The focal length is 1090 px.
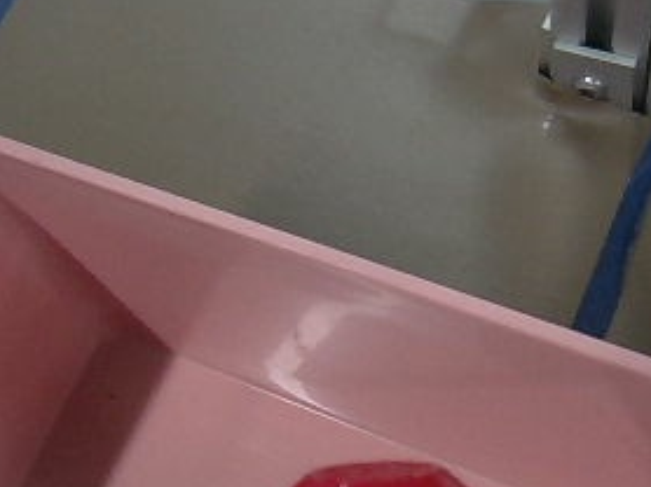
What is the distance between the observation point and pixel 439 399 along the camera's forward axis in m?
0.272

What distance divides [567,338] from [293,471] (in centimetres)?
12.4

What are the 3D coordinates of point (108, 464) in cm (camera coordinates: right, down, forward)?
(-6.7, 6.8, 32.8)

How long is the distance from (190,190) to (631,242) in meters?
0.144

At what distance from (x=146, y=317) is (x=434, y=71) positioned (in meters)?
0.129

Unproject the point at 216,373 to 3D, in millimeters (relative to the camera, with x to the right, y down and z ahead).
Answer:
(-34, 40, 335)

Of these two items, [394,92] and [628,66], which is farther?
[394,92]

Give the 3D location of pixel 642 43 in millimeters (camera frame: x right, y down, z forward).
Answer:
(90, -56, 320)

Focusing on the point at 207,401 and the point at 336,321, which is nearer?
the point at 336,321

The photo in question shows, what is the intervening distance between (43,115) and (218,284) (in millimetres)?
156

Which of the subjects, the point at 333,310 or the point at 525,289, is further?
the point at 525,289

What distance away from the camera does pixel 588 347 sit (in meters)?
0.215

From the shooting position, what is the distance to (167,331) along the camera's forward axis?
32.5 cm

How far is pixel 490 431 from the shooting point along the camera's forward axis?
10.80 inches

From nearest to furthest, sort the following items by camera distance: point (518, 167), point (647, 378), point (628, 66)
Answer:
point (647, 378)
point (628, 66)
point (518, 167)

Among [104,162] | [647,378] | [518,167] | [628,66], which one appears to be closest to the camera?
[647,378]

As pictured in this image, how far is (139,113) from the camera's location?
38.9cm

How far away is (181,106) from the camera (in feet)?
1.268

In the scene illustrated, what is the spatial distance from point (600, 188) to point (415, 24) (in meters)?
0.089

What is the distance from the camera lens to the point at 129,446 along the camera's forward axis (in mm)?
329

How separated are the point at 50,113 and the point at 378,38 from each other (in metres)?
0.120

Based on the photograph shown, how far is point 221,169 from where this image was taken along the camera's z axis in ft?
1.219

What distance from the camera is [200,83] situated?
39.0 cm
